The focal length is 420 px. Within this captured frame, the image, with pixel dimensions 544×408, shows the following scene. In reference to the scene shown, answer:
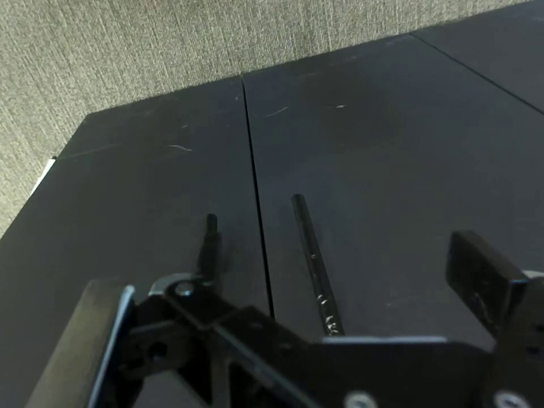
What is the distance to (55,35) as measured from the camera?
2.680 ft

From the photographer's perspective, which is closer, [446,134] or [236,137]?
[446,134]

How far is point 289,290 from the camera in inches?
12.30

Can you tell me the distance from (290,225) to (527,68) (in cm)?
38.0

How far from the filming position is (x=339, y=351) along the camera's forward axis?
0.088 m

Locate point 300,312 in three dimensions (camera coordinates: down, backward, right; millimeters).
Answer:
(76, -290, 19)

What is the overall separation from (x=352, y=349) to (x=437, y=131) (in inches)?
16.07

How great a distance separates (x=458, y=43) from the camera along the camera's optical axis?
66.5cm

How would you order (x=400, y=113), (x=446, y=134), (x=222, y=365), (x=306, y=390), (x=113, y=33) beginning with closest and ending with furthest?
(x=306, y=390)
(x=222, y=365)
(x=446, y=134)
(x=400, y=113)
(x=113, y=33)

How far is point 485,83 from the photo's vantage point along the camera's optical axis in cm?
51.9

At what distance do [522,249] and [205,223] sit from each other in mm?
274

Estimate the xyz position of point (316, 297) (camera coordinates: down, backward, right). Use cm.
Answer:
(6.7, -29.8, 3.2)

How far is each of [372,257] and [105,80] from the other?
764mm

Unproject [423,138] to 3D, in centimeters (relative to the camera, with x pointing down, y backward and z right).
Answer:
(-7.0, -44.6, 16.1)

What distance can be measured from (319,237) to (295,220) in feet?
0.123

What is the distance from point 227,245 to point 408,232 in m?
0.159

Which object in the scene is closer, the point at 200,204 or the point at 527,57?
the point at 200,204

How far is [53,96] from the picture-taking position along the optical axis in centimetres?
88.2

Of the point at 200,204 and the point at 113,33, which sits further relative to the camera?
the point at 113,33

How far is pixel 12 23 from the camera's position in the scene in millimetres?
797

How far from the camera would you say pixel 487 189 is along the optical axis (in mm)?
349

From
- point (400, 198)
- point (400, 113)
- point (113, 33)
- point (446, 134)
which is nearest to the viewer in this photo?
point (400, 198)

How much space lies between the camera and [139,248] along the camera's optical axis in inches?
16.40
